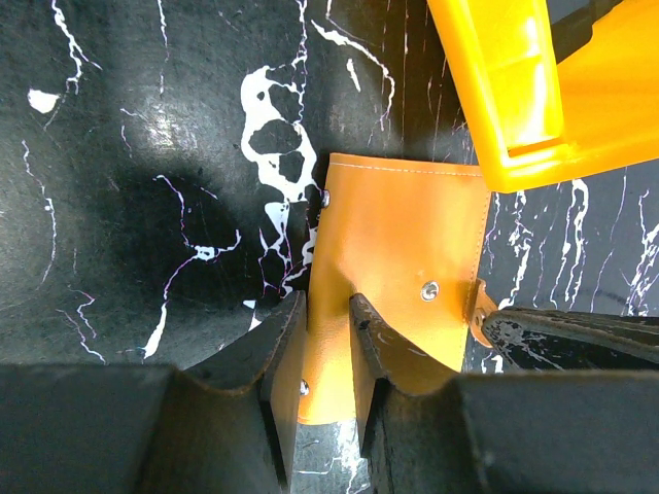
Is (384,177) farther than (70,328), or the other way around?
(384,177)

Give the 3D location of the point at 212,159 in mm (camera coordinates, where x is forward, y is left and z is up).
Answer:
(122, 36, 28)

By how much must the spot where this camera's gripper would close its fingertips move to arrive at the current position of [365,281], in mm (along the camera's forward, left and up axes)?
(3, -15, 8)

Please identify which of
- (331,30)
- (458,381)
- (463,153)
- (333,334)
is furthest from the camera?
(463,153)

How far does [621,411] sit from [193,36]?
0.12 m

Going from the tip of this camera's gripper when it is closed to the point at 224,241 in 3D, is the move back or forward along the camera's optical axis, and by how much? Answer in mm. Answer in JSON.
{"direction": "back", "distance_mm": 18}

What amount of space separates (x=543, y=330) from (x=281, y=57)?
122mm

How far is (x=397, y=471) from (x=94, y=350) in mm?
100

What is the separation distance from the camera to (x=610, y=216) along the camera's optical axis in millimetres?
254

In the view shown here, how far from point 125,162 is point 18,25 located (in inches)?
1.43

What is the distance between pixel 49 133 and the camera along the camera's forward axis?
0.328 feet

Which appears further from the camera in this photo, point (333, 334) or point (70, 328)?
point (333, 334)

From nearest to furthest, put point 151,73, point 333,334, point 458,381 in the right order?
1. point 458,381
2. point 151,73
3. point 333,334

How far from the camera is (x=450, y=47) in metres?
0.12

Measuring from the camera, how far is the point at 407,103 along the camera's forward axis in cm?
15.1

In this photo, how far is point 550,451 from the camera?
30 millimetres

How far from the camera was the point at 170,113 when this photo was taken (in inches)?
4.42

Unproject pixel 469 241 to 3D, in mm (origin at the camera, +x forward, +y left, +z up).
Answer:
(169, -58, 4)

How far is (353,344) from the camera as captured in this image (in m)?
0.13

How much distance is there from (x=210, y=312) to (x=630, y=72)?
17.3 centimetres

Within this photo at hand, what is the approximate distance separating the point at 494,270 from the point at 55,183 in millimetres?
192

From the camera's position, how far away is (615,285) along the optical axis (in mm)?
287

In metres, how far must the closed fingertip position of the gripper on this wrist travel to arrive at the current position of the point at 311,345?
0.02

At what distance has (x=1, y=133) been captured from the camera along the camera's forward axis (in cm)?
9.5

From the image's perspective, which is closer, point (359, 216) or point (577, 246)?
point (359, 216)

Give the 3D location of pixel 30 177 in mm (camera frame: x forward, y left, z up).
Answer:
(101, 76, 19)

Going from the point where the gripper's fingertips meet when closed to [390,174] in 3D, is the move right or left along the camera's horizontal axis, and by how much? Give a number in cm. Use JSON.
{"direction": "right", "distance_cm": 2.3}
